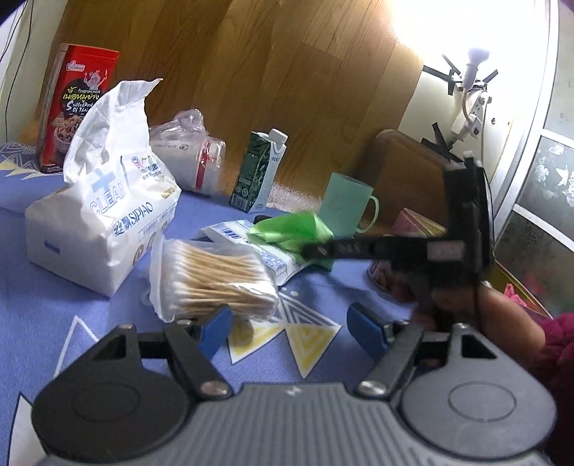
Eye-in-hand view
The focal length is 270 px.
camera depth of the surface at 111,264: 13.4 cm
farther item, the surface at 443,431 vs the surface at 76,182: the surface at 76,182
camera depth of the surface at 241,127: 43.7 cm
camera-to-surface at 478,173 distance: 17.5 cm
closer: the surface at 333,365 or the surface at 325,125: the surface at 333,365
